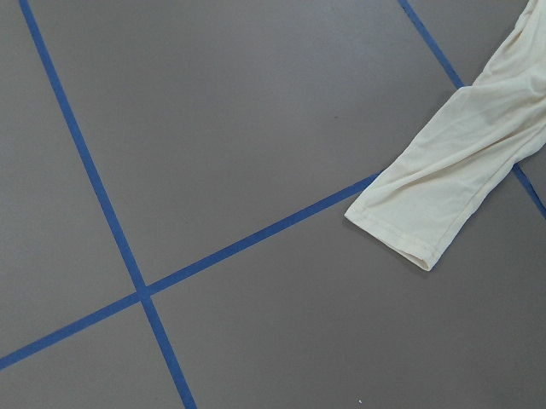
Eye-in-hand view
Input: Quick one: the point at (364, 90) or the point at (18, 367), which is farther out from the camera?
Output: the point at (364, 90)
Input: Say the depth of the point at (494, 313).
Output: 38.4 centimeters
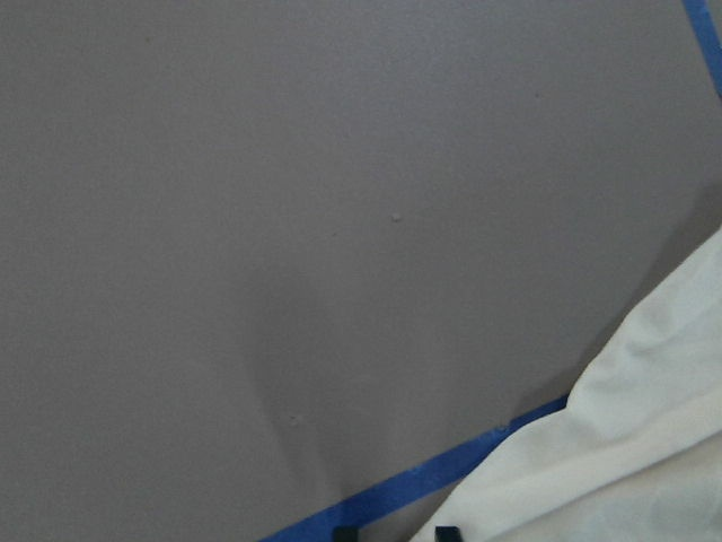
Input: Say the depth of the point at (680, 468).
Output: 17.7 centimeters
